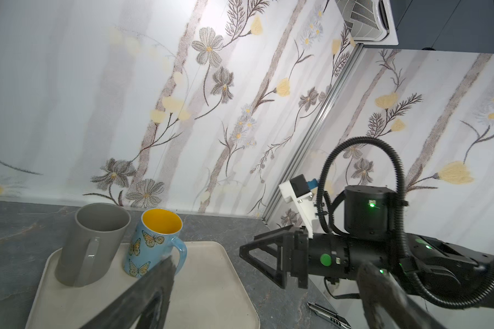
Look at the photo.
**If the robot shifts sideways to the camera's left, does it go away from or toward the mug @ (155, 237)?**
toward

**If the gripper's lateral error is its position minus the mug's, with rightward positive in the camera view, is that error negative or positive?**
positive

